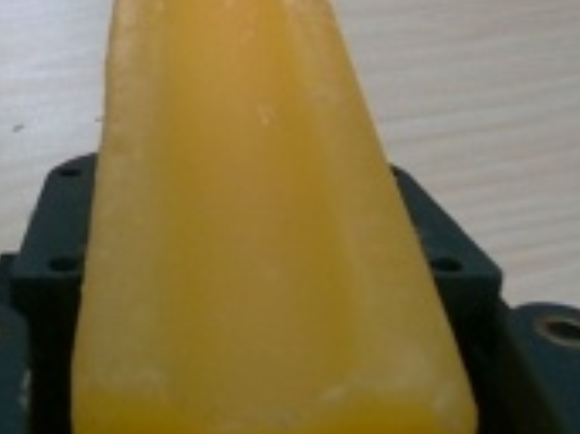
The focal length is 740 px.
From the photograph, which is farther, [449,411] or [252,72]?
[252,72]

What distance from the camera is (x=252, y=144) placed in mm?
86

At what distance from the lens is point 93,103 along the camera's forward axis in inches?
11.76

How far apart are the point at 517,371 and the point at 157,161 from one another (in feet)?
0.138

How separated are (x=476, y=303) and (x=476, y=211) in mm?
194

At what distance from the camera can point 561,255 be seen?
0.872 feet

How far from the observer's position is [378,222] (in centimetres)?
7.9

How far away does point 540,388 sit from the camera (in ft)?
0.234

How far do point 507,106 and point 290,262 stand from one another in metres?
0.271

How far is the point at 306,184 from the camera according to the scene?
0.082 metres

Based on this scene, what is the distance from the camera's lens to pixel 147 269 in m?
0.072

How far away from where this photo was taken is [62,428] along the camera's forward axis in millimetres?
79

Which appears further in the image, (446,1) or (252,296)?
(446,1)

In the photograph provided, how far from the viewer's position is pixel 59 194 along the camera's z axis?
97 millimetres

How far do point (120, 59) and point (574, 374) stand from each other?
63 mm

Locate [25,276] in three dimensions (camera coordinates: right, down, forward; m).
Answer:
(-0.029, 0.007, 0.079)

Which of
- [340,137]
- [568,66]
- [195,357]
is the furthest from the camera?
[568,66]

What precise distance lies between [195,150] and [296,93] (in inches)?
0.65

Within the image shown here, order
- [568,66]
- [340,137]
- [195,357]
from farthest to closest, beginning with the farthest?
[568,66], [340,137], [195,357]

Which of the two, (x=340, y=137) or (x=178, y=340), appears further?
(x=340, y=137)

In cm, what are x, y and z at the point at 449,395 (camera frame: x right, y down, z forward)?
(1.3, 1.5, 6.7)

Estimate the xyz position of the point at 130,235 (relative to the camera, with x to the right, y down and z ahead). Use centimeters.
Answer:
(-1.6, 0.2, 7.4)
